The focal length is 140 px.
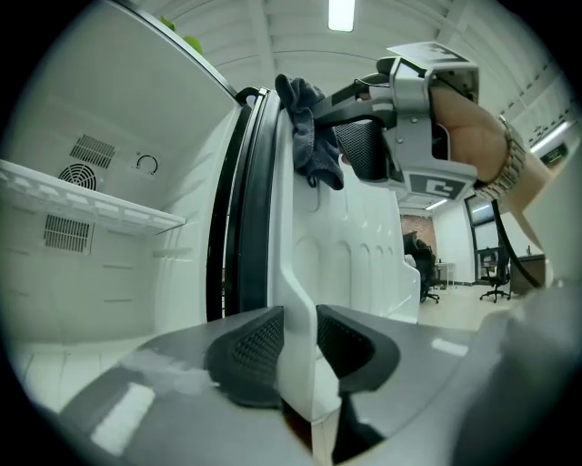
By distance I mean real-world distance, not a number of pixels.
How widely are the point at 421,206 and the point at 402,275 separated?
191.00 inches

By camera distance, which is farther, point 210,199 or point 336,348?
point 210,199

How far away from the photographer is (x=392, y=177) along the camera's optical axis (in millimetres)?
118

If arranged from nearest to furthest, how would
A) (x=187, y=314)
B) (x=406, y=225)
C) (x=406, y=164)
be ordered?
(x=406, y=164) < (x=187, y=314) < (x=406, y=225)

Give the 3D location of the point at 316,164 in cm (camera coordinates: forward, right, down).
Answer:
(13.8, 2.1, -7.9)

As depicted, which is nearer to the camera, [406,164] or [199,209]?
[406,164]

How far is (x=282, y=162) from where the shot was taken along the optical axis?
134mm

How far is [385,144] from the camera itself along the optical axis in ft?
0.37

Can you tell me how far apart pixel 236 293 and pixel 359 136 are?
203 mm

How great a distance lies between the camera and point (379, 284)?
0.23m

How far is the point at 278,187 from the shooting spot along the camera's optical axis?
13.0cm

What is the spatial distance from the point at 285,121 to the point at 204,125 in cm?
15.3

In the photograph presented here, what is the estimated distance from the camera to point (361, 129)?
12.4cm

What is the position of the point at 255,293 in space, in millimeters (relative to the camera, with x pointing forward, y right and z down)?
(108, -34, 47)

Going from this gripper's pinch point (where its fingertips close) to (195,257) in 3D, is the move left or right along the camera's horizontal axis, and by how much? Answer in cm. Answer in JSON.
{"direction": "left", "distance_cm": 10.8}

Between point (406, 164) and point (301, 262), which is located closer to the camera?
point (406, 164)

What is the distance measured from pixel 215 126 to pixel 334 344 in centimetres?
29.7

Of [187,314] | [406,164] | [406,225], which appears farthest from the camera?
[406,225]

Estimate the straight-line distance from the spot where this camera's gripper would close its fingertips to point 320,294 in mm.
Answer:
52

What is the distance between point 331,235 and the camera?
176 millimetres

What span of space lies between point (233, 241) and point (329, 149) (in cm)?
14.2

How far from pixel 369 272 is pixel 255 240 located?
19.3cm

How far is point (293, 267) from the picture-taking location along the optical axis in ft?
0.47

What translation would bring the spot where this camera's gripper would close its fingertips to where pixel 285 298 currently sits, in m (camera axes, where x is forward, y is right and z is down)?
(-0.004, -0.016, -0.003)

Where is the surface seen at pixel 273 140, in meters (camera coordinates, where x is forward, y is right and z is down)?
(0.138, -0.026, -0.111)

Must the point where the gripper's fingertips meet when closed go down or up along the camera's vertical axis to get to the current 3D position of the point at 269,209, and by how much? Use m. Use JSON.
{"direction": "up", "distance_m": 0.079}

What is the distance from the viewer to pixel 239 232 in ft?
0.36
